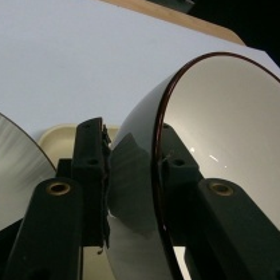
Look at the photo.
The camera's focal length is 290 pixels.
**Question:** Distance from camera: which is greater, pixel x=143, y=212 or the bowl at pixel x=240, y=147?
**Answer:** The bowl at pixel x=240, y=147 is deeper.

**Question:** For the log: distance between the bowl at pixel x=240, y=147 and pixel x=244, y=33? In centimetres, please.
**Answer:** Roughly 130 centimeters.

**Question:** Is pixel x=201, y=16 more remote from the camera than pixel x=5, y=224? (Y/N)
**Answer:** Y

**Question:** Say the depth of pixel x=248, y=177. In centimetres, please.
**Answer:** It's 19 centimeters away.

